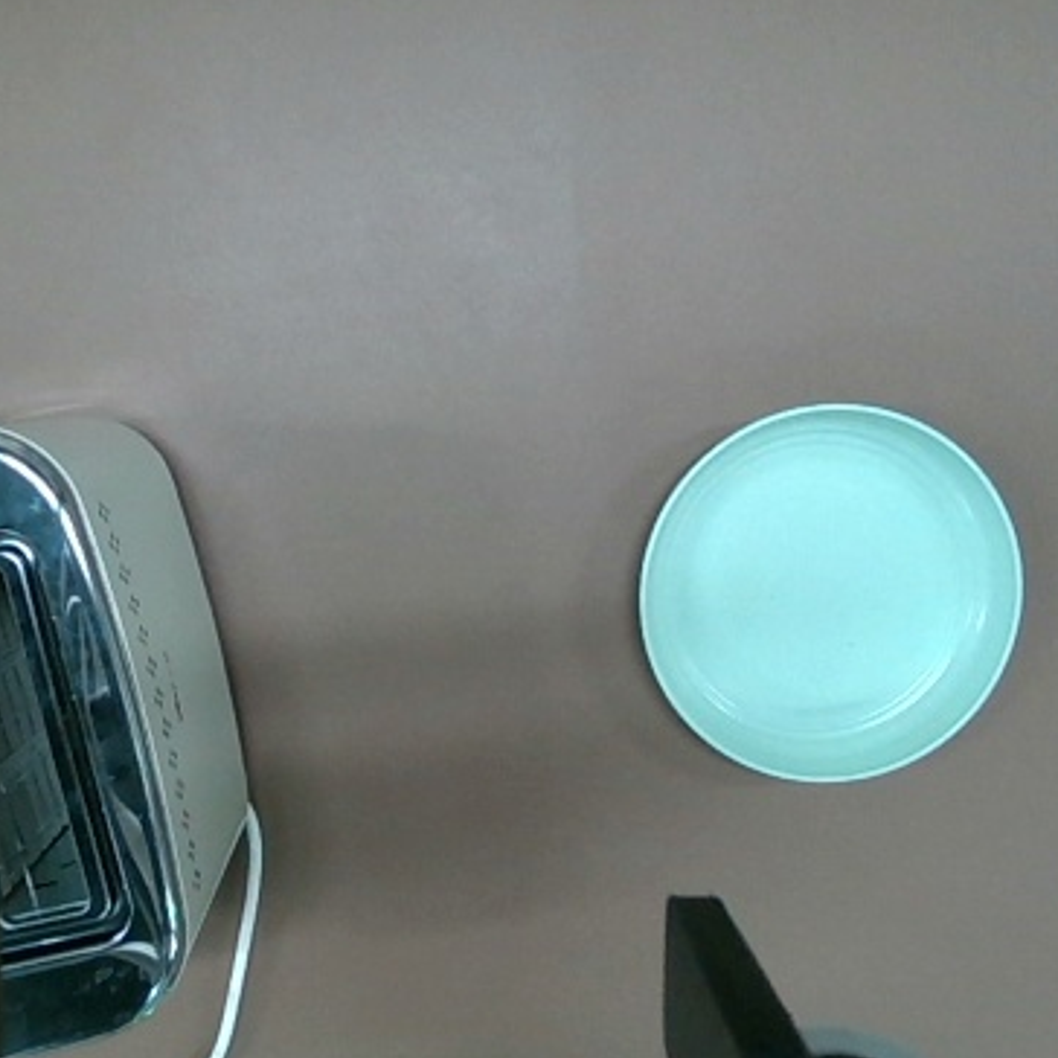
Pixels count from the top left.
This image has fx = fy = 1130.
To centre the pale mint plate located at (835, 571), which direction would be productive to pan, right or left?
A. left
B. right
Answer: B. right
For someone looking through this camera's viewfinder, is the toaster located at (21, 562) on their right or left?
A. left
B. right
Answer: A. left
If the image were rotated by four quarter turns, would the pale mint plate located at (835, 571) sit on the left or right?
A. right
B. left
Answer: A. right
